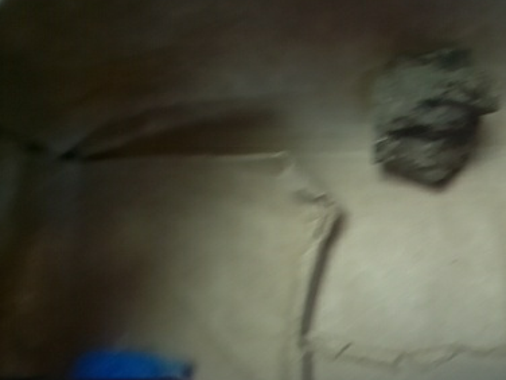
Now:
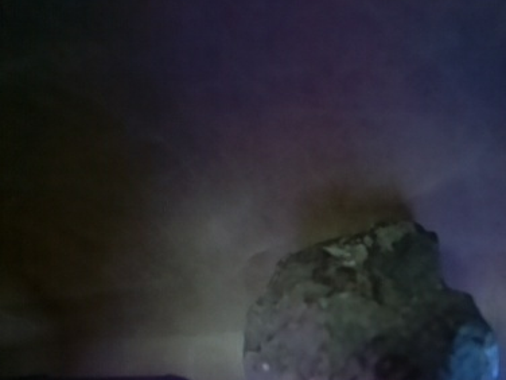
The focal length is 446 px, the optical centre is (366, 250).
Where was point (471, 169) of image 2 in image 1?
[494, 21]
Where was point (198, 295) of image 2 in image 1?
[328, 97]
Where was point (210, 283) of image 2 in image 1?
[337, 89]
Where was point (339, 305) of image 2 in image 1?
[426, 70]
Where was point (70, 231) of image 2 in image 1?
[265, 45]
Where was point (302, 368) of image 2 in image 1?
[407, 98]
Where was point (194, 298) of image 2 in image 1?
[325, 99]
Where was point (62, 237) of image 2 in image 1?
[258, 49]
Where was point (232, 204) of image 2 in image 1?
[361, 34]
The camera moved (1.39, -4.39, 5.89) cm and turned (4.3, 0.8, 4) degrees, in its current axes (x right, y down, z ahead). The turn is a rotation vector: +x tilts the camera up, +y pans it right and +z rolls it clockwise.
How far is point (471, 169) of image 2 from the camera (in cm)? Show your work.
Same point in image 1: (494, 21)
Lens distortion: too large to triangulate
Estimated depth ~ 6.5 cm
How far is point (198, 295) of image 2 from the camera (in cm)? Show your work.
Same point in image 1: (328, 97)
Lens distortion: small
With the camera's turn undone = (328, 97) rotated by (-4.3, -0.8, -4) degrees = (313, 136)
Shift in y = 136 - 295 = -159 px
Pixels from centre = 136 - 250 = -114 px
Depth = (focal length * move down - pixels from centre * move ahead) / shift = (446 * (-4.39) - (-114) * 5.89) / (-159) = (-1957.94 - (-671.46)) / (-159) = -1286.48 / (-159) = 8.1 cm
